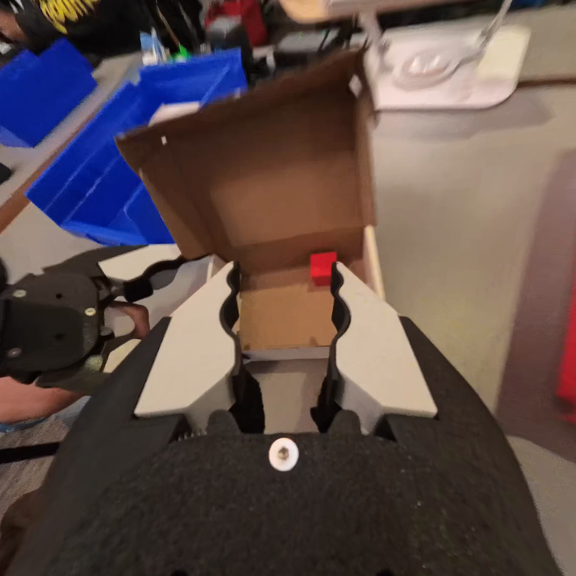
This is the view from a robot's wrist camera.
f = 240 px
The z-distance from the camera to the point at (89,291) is eighteen centimetres.
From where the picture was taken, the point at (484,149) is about twenty-seven centimetres away.
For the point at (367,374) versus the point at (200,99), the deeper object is the point at (200,99).
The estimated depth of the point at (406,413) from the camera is six centimetres.
